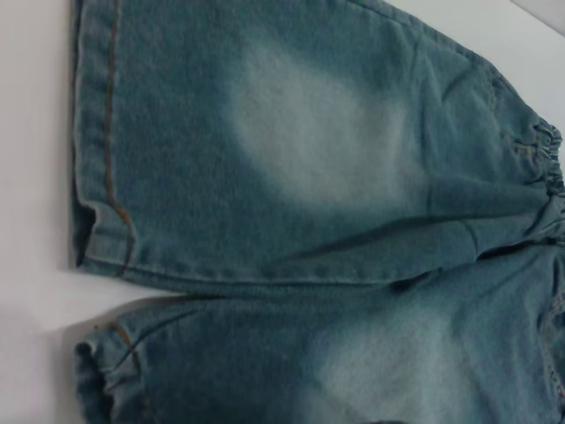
Query: Camera-to-spot at (306, 293) range, in mm?
Result: 253 millimeters
Query: Looking at this photo, would you say the spot at (388, 25) is nearer to the camera than the spot at (299, 313)?
Result: nope
Query: What is the distance between the camera and the gathered waistband, in mm?
Result: 565 millimeters
Query: Point to the shorts.
Result: (310, 221)
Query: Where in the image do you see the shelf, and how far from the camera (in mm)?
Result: not in the image
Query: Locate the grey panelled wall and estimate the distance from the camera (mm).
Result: no grey panelled wall in view
